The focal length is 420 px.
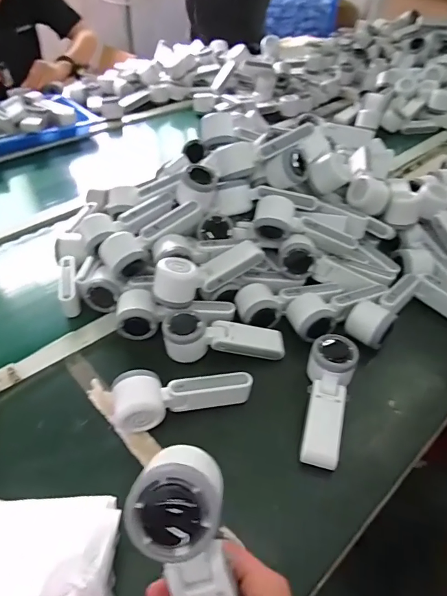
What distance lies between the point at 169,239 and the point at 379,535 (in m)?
0.843

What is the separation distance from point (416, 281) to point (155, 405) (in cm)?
45.1

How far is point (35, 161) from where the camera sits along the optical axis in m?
1.079

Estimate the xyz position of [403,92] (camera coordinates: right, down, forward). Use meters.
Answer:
(0.519, -0.594, 1.202)

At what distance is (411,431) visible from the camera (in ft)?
1.700

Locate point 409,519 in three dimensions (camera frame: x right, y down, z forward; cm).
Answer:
(41.3, 49.2, 92.3)

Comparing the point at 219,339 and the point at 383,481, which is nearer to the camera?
the point at 383,481

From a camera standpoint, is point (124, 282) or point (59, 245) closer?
point (124, 282)

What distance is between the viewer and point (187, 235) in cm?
68.0

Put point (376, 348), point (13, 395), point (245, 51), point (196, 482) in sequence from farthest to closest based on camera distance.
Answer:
point (245, 51)
point (376, 348)
point (13, 395)
point (196, 482)

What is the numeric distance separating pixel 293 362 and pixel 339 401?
9.4 cm

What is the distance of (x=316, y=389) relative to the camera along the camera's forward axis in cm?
51.9

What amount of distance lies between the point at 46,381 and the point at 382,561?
85.0 cm

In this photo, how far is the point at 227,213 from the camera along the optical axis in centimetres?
69.5

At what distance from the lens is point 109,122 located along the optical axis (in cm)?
120.1

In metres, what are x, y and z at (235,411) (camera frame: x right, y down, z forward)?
(0.016, 0.148, 0.540)

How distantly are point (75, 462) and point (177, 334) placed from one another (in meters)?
0.194

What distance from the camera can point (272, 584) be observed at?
0.283 meters

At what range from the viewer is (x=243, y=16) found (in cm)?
178.5

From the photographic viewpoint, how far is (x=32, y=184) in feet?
3.548

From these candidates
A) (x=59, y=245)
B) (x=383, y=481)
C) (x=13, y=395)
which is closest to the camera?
(x=383, y=481)

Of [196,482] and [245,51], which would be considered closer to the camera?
[196,482]

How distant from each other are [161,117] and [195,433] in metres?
1.188
